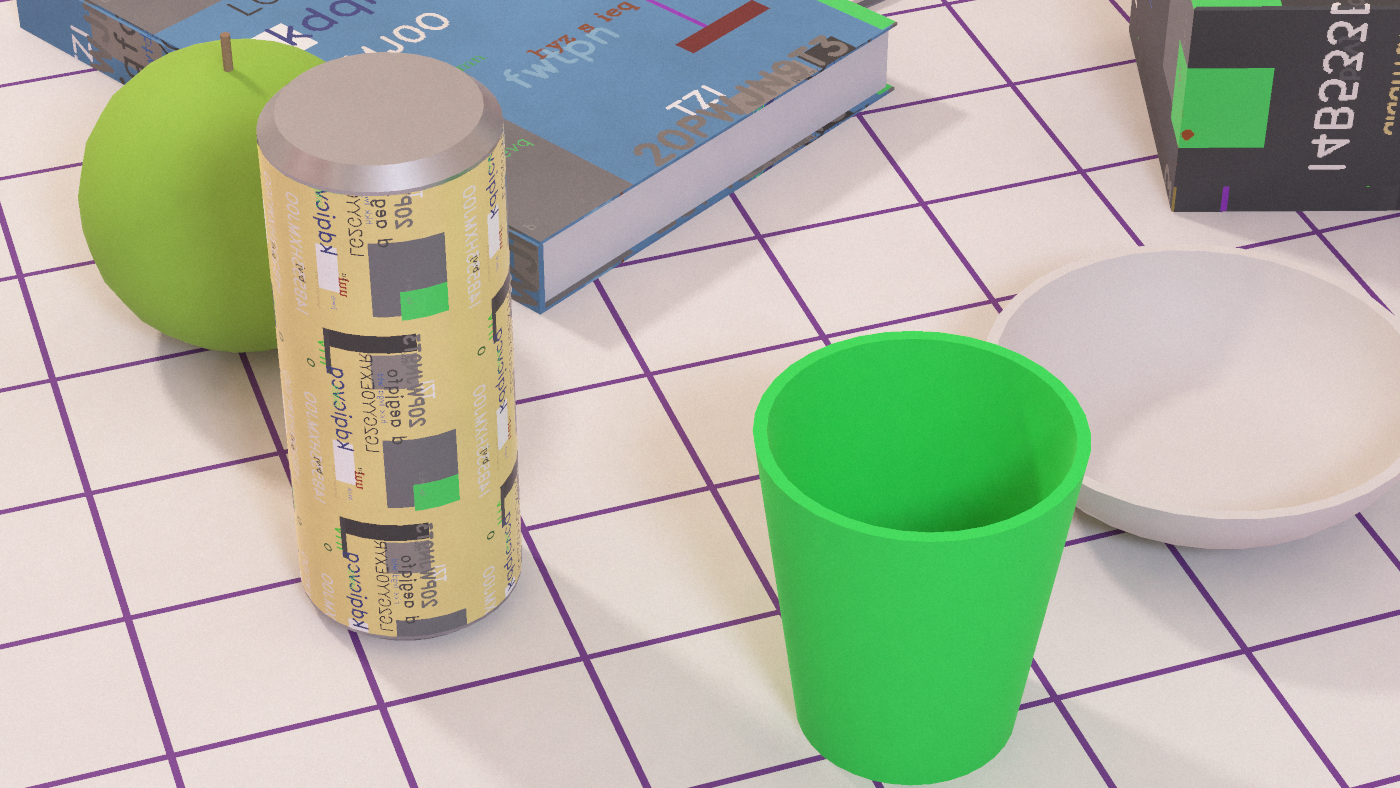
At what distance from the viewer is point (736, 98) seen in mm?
882

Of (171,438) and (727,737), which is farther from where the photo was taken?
(171,438)

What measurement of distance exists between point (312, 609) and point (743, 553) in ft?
0.344

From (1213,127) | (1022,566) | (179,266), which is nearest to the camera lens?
(1022,566)

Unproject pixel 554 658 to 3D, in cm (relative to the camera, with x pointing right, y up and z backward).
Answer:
(-3.4, -6.2, -73.4)

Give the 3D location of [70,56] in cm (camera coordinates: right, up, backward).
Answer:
(-18.9, 10.1, -94.3)

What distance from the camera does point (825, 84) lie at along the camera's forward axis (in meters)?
0.903

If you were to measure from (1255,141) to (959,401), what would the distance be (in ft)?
0.655

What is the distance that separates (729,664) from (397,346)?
0.379 ft

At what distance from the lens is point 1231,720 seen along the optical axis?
71.8cm

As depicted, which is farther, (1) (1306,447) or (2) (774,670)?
(1) (1306,447)

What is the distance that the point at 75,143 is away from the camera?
905 millimetres

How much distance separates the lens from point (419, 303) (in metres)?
0.675

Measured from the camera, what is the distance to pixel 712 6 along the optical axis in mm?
922

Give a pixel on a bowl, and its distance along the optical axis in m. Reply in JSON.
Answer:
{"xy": [1218, 390], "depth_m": 0.809}

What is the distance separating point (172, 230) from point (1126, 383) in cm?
24.5

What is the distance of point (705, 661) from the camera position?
2.406 ft

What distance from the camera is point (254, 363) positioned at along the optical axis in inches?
32.41

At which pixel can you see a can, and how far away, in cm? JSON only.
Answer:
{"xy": [395, 340], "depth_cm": 67.9}
